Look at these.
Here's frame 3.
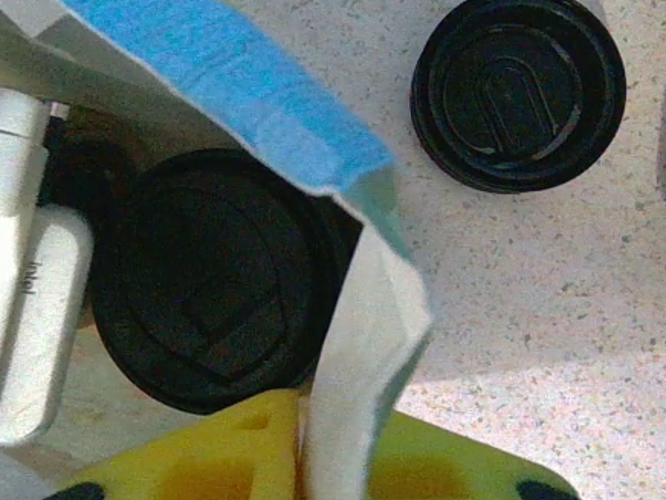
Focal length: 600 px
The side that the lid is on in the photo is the right.
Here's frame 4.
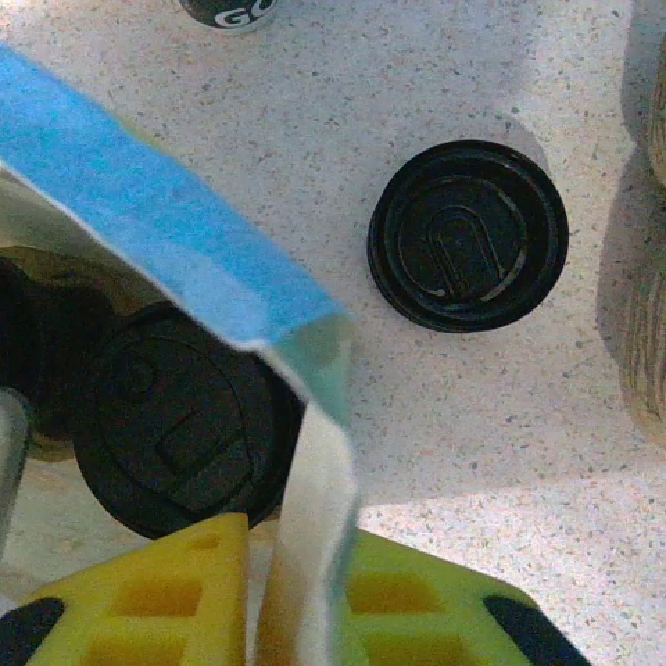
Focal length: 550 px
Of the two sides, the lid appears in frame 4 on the right.
